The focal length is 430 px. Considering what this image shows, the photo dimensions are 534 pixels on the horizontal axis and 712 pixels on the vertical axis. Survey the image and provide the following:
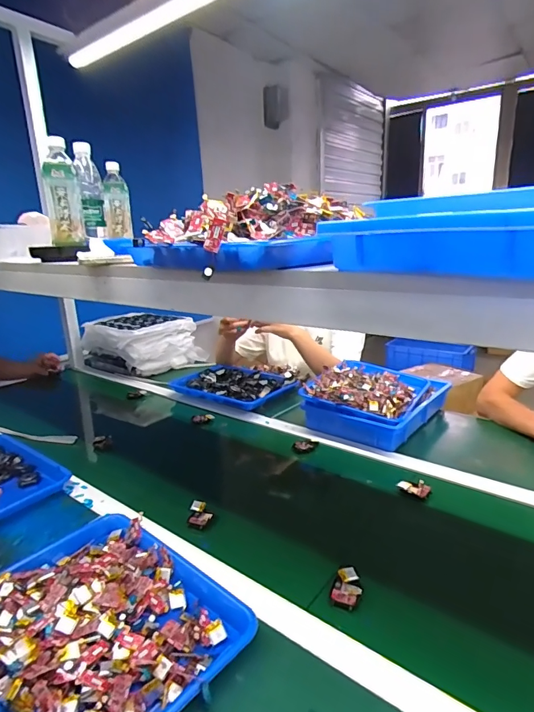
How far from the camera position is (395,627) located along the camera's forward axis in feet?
1.672

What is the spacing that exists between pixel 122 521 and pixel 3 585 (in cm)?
17.8

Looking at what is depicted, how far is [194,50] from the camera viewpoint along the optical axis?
2100mm

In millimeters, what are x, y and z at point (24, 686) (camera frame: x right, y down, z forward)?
(-238, 325, 425)

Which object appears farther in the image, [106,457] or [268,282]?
[106,457]

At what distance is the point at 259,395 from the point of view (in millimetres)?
1122

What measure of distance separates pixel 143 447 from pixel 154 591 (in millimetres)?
1199

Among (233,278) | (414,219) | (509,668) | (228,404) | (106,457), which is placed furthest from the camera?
(106,457)

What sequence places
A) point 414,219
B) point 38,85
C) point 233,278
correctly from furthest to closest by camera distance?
point 38,85, point 233,278, point 414,219

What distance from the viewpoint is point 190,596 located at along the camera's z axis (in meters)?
0.547

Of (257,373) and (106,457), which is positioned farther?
(106,457)

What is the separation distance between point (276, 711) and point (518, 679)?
0.863ft

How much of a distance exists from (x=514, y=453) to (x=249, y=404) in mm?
592

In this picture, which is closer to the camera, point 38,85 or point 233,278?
point 233,278

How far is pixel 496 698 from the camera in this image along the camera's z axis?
46.0 centimetres

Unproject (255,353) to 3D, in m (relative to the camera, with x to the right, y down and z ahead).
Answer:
(-0.038, -0.009, 1.471)

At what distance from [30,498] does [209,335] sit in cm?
88.0

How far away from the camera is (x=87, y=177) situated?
83.4 centimetres

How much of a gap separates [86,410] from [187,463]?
530 mm

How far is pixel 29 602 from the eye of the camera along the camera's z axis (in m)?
0.511

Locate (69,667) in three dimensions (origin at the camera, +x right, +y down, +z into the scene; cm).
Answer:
(-20.3, 32.0, 44.4)

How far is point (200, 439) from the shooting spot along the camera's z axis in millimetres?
1841

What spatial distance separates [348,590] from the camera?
1.788 ft
